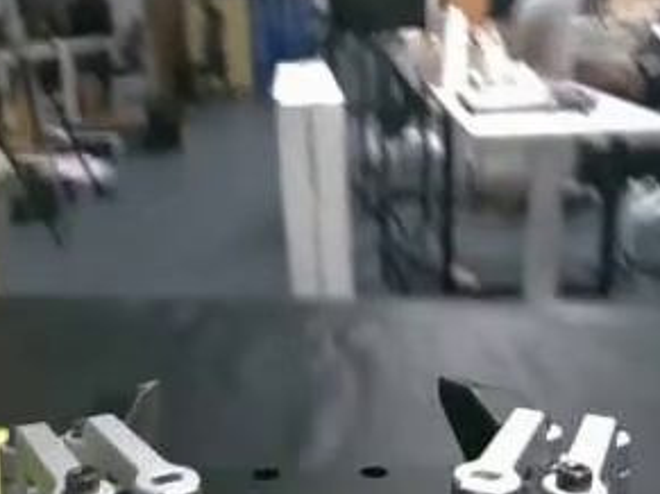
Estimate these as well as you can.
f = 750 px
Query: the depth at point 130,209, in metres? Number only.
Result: 3.881
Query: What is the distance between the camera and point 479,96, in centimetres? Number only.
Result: 166.7
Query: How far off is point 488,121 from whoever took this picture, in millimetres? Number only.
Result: 1431
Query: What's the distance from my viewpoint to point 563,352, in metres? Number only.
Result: 0.579
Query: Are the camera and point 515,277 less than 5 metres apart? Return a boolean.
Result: True
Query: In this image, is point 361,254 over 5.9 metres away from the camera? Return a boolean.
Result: False
